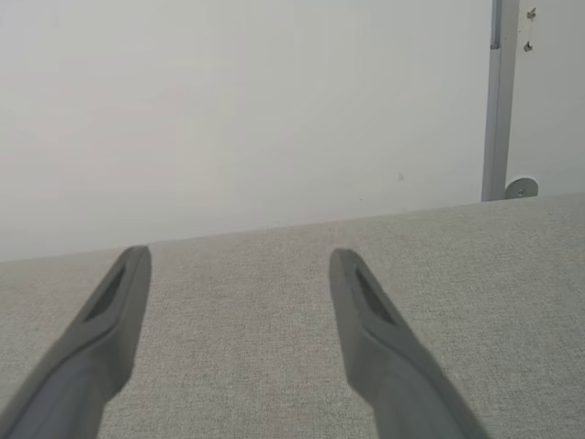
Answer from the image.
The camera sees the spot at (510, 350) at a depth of 27 cm.
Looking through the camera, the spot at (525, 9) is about 52 cm away.
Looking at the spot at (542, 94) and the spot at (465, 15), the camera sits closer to the spot at (465, 15).
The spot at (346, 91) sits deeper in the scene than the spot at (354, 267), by 42 cm.
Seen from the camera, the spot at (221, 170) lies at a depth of 55 cm.
